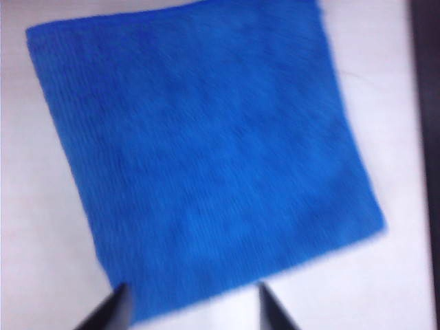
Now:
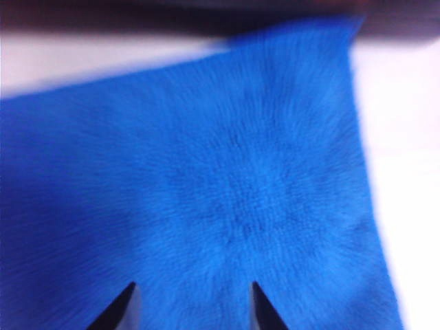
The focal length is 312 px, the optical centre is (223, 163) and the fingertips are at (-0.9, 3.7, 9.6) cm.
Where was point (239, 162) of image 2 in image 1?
[244, 75]
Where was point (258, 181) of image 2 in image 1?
[258, 91]
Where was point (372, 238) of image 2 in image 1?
[344, 132]
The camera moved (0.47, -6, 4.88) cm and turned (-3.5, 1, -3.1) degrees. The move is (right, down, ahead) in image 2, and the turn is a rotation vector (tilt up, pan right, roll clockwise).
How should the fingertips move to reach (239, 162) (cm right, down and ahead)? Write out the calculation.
Match in image 1: (244, 75)
Lens distortion: small
Without the rotation = (244, 75) rotated by (3.5, -1, 3.1) degrees = (244, 55)
Shift in y = 55 - 162 = -107 px
Pixels from centre = 55 - 163 = -108 px
Depth = (focal length * move down - pixels from centre * move ahead) / shift = (312 * (-6) - (-108) * 4.88) / (-107) = (-1872 - (-527.04)) / (-107) = -1344.96 / (-107) = 12.6 cm
Right of the camera = (x - centre x) * depth / focal length = (239 - 223) * 12.6 / 312 = 0.6 cm
Down from the camera = (y - centre y) * depth / focal length = (162 - 163) * 12.6 / 312 = 0.0 cm
From the fingertips = (right, down, depth) - fingertips = (0.6, 0.0, 12.6) - (-0.9, 3.7, 9.6) = (1.5, -3.7, 3.0) cm
Would the fingertips close on that exact spot? no
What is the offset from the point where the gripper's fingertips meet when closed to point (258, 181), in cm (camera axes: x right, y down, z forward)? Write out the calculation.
Match in image 1: (258, 91)
Lens distortion: small
Without the rotation = (258, 91) rotated by (3.5, -1, 3.1) degrees = (257, 73)
Shift in y = 73 - 181 = -108 px
Pixels from centre = 73 - 163 = -90 px
Depth = (focal length * move down - pixels from centre * move ahead) / shift = (312 * (-6) - (-90) * 4.88) / (-108) = (-1872 - (-439.2)) / (-108) = -1432.8 / (-108) = 13.3 cm
Right of the camera = (x - centre x) * depth / focal length = (258 - 223) * 13.3 / 312 = 1.5 cm
Down from the camera = (y - centre y) * depth / focal length = (181 - 163) * 13.3 / 312 = 0.8 cm
From the fingertips = (right, down, depth) - fingertips = (1.5, 0.8, 13.3) - (-0.9, 3.7, 9.6) = (2.4, -2.9, 3.7) cm
Would the fingertips close on that exact spot? no
